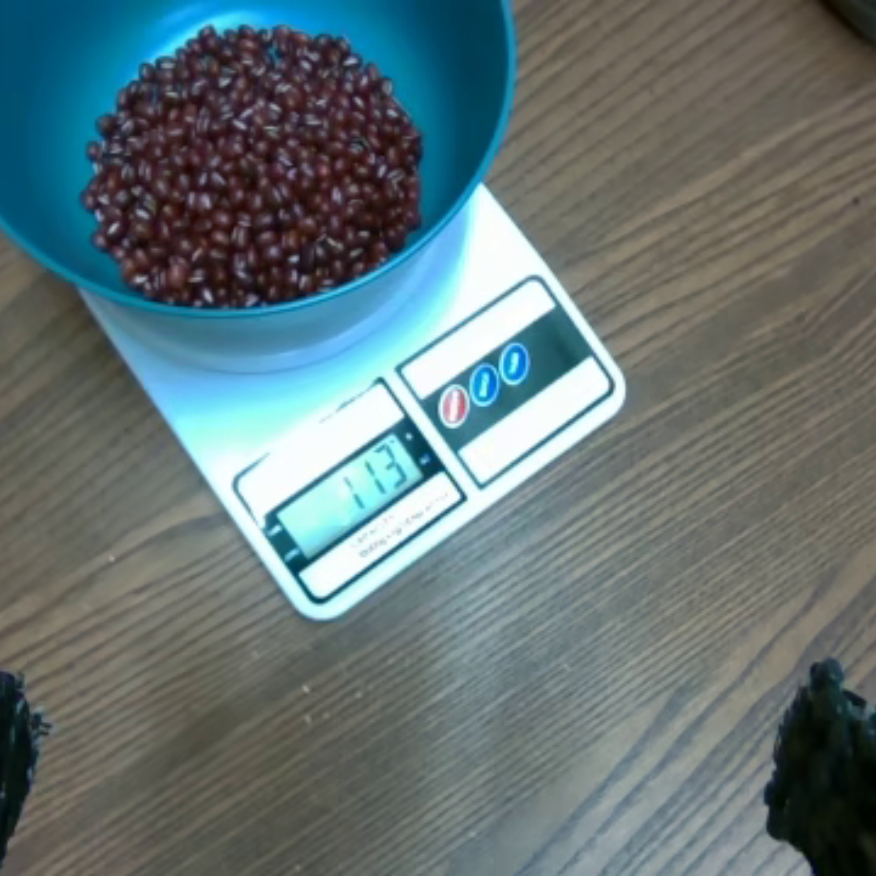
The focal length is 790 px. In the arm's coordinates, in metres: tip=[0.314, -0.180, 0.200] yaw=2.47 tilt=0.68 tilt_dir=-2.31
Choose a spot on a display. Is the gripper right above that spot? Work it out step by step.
Display: pixel (349, 497)
Spot straight below the gripper: (384, 651)
Error right in the picture ~ -0.014 m
Error up in the picture ~ 0.056 m
Picture right, in the arm's axes = (cos(yaw), sin(yaw)) = (cos(2.47), sin(2.47)) = (-0.783, 0.622)
Picture up, in the arm's axes = (-sin(yaw), cos(yaw)) = (-0.622, -0.783)
Move = error right * picture right + error up * picture up = -0.014 * (-0.783, 0.622) + 0.056 * (-0.622, -0.783) = (-0.024, -0.053) m
New position = tip + move = (0.314, -0.180) + (-0.024, -0.053) = (0.290, -0.233) m
Distance to move = sqrt((-0.024)**2 + (-0.053)**2) = 0.058 m
Lined up (within 0.02 m)? 0.058 >= 0.02, so no
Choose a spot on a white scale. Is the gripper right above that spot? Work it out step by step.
White scale: pixel (358, 448)
Spot straight below the gripper: (384, 651)
Error right in the picture ~ -0.011 m
Error up in the picture ~ 0.073 m
Picture right, in the arm's axes = (cos(yaw), sin(yaw)) = (cos(2.47), sin(2.47)) = (-0.783, 0.622)
Picture up, in the arm's axes = (-sin(yaw), cos(yaw)) = (-0.622, -0.783)
Move = error right * picture right + error up * picture up = -0.011 * (-0.783, 0.622) + 0.073 * (-0.622, -0.783) = (-0.037, -0.064) m
New position = tip + move = (0.314, -0.180) + (-0.037, -0.064) = (0.277, -0.244) m
Distance to move = sqrt((-0.037)**2 + (-0.064)**2) = 0.074 m
Lined up (within 0.02 m)? 0.074 >= 0.02, so no
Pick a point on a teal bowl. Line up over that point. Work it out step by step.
Teal bowl: pixel (35, 57)
Spot straight below the gripper: (384, 651)
Error right in the picture ~ -0.120 m
Error up in the picture ~ 0.192 m
Picture right, in the arm's axes = (cos(yaw), sin(yaw)) = (cos(2.47), sin(2.47)) = (-0.783, 0.622)
Picture up, in the arm's axes = (-sin(yaw), cos(yaw)) = (-0.622, -0.783)
Move = error right * picture right + error up * picture up = -0.120 * (-0.783, 0.622) + 0.192 * (-0.622, -0.783) = (-0.025, -0.225) m
New position = tip + move = (0.314, -0.180) + (-0.025, -0.225) = (0.289, -0.405) m
Distance to move = sqrt((-0.025)**2 + (-0.225)**2) = 0.226 m
Already lined up (within 0.02 m)? 0.226 >= 0.02, so no
